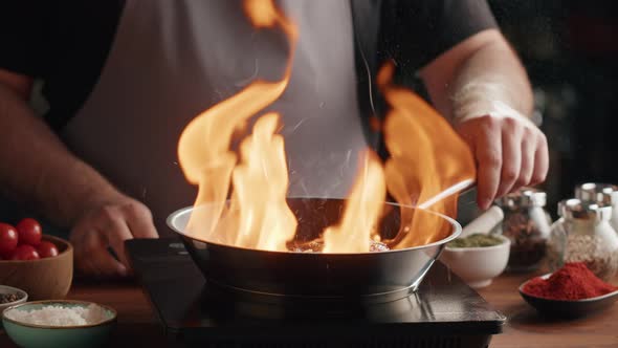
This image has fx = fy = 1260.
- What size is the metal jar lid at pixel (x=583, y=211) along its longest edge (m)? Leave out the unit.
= 0.06
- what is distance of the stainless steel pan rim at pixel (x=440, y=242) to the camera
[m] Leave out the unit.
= 1.03
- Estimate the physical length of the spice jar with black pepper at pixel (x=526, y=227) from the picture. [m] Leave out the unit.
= 0.09
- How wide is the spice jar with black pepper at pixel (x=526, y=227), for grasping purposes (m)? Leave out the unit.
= 0.05
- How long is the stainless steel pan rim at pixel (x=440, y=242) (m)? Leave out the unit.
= 0.25
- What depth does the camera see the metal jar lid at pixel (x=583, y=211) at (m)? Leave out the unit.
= 1.31
